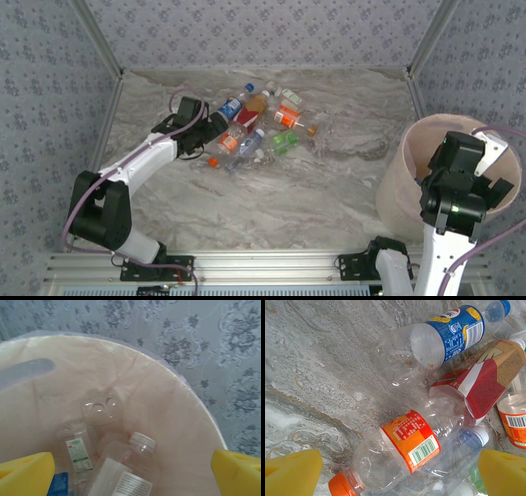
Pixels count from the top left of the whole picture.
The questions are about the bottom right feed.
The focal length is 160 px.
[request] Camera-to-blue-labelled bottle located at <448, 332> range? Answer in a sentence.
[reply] From the lens, the blue-labelled bottle located at <448, 332> is about 173 mm away.
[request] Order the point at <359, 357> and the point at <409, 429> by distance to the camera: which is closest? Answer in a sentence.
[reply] Between the point at <409, 429> and the point at <359, 357>, the nearer to the camera turns out to be the point at <409, 429>.
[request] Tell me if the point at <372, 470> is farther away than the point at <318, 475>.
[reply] Yes.
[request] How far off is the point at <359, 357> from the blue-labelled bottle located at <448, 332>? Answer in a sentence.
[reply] A string stretched from the blue-labelled bottle located at <448, 332> to the point at <359, 357> would measure 105 mm.
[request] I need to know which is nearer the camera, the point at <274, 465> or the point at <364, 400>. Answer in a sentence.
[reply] Looking at the point at <274, 465> and the point at <364, 400>, what sits nearer the lens is the point at <274, 465>.
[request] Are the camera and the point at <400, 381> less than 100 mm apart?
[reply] No.
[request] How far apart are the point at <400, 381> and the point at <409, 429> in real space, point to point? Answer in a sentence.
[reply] The Euclidean distance from the point at <400, 381> to the point at <409, 429> measures 50 mm.
